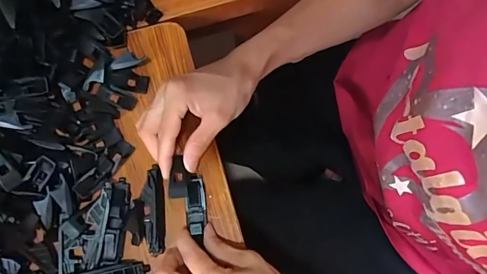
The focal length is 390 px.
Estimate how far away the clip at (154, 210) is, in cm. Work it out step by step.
Opposite edges: (152, 165), (155, 256)
True span ≈ 8.4 cm
Apparent span = √((155 − 152)² + (256 − 165)²) = 91 px
Distance from the camera = focal length × true span ÷ apparent span = 390 × 8.4 ÷ 91 = 36.0 cm
